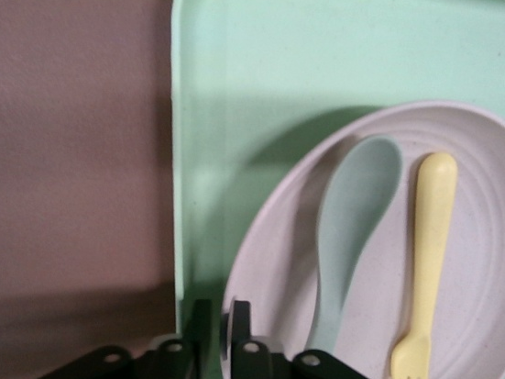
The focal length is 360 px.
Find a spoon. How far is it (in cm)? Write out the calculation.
Position in the image: (362, 187)
Edge pixels: (315, 306), (382, 135)
Span in pixels = √((382 − 315)² + (306 − 135)²) = 184 px
Actual span ≈ 8.3 cm
Depth = focal length × actual span / span in pixels = 360 × 8.3 / 184 = 16.2 cm
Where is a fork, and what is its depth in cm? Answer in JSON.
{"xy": [437, 172], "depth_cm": 17.6}
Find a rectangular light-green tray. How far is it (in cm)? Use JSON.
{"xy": [276, 55], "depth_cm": 15.4}
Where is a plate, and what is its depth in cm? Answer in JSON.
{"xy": [484, 314], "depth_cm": 21.6}
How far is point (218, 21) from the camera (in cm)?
14.3
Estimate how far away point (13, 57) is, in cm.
12.7
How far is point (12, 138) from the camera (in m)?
0.132
